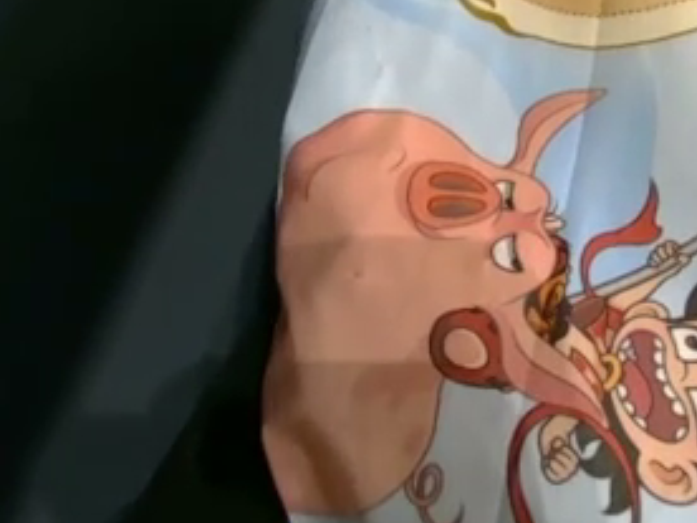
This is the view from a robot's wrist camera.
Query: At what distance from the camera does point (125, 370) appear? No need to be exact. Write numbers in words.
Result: Two hundred eighteen millimetres.
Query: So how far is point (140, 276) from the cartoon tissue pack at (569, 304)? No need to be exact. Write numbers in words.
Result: One hundred fifty-four millimetres.
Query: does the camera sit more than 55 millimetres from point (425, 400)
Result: Yes.
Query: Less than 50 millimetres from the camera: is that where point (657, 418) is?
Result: No.
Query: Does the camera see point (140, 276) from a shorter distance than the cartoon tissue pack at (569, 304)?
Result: No.
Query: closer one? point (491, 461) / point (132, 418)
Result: Point (491, 461).
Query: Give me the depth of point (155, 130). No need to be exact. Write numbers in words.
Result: Two hundred forty-eight millimetres.
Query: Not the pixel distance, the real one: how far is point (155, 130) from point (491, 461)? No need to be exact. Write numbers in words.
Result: One hundred eighty-one millimetres.
